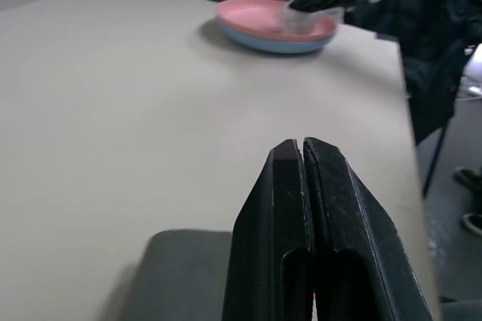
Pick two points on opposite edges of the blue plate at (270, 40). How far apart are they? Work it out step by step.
Physical span ~ 14.3 cm
Edges: (224, 34), (324, 47)
Span in pixels = sqrt((324 - 224)**2 + (47 - 34)**2) = 101 px
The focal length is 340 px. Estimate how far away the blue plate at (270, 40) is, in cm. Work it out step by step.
Distance = focal length * physical span / span in pixels = 340 * 14.3 / 101 = 48.1 cm
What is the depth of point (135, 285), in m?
0.16
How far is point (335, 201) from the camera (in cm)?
6.7
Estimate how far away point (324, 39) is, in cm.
47.1
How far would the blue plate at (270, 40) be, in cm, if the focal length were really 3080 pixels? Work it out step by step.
Distance = focal length * physical span / span in pixels = 3080 * 14.3 / 101 = 436.1 cm
